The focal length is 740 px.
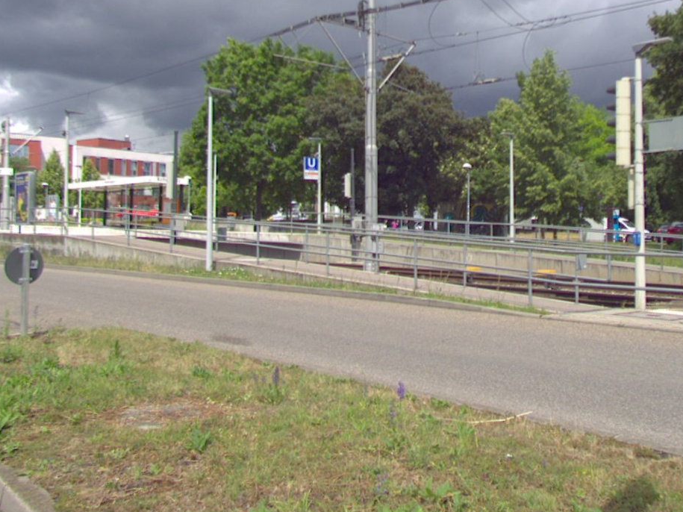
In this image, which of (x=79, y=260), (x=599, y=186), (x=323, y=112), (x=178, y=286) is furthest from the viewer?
(x=323, y=112)

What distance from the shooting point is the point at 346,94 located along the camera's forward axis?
130 feet

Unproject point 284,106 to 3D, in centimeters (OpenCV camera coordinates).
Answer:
(-397, -1030, 5227)

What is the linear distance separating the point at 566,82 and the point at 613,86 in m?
22.1

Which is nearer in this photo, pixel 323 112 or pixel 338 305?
pixel 338 305

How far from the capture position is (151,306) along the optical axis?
12.2m

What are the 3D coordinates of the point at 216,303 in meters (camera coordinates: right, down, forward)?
(-2.05, 0.74, 12.55)

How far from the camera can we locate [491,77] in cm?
2049

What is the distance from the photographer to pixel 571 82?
3246 centimetres

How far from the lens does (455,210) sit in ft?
158

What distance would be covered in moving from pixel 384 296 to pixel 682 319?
4.62 m

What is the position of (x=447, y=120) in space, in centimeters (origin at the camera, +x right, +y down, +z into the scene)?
(515, -634, 3533)

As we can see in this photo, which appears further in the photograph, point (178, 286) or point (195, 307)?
point (178, 286)

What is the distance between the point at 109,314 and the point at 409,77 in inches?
1173

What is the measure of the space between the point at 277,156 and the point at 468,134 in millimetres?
12764

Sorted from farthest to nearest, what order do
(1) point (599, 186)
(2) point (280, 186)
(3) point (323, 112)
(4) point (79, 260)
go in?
(2) point (280, 186)
(3) point (323, 112)
(1) point (599, 186)
(4) point (79, 260)

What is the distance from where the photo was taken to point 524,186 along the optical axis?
32507 millimetres

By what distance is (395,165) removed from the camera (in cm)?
3851

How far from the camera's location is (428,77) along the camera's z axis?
130ft

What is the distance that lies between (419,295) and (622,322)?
3738 mm

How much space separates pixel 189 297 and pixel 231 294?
28.2 inches

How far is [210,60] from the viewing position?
50.6m

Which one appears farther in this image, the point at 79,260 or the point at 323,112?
the point at 323,112
